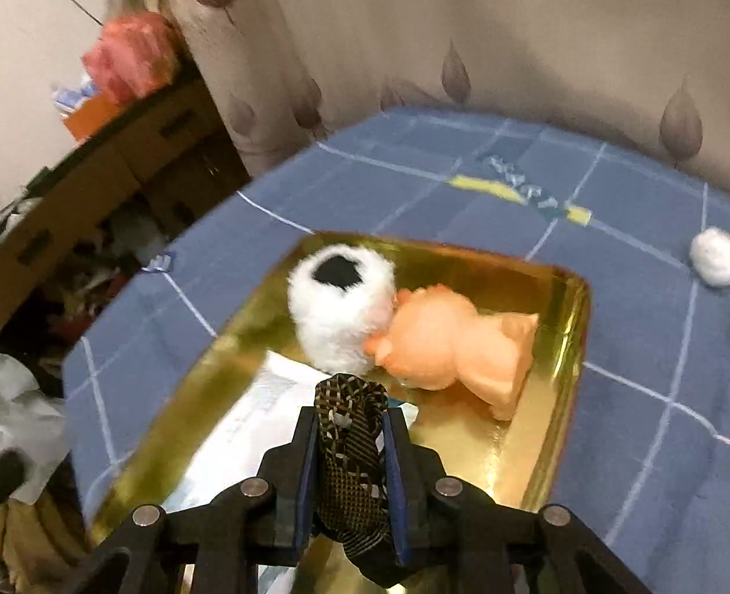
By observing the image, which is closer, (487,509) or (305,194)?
(487,509)

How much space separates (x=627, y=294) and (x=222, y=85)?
0.667 meters

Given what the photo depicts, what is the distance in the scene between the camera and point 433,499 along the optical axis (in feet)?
0.237

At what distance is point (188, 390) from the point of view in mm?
172

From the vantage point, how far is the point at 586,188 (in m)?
0.270

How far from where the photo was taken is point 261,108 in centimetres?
60.1

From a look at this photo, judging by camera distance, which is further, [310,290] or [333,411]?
[310,290]

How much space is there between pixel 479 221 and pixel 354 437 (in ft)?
0.723

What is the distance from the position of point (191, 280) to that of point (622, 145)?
0.481 meters

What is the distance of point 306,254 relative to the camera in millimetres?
225

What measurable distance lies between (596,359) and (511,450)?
7.4cm

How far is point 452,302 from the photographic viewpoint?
167 mm

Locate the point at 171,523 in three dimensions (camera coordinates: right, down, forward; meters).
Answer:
(-0.045, 0.052, 0.062)

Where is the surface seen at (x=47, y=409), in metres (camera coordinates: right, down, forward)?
(-0.763, 0.251, 0.577)

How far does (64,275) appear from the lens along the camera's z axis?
0.777 meters

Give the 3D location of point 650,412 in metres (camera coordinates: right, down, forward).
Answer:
(0.148, 0.055, 0.134)

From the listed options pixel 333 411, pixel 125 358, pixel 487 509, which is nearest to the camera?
pixel 487 509

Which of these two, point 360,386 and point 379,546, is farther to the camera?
point 360,386

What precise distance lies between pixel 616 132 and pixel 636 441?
1.091 feet

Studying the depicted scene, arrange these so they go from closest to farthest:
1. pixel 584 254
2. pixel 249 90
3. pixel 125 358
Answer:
pixel 584 254 < pixel 125 358 < pixel 249 90

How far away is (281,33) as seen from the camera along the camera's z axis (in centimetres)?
52.2

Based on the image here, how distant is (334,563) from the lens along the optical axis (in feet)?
0.433

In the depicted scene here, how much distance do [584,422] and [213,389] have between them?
0.652 feet
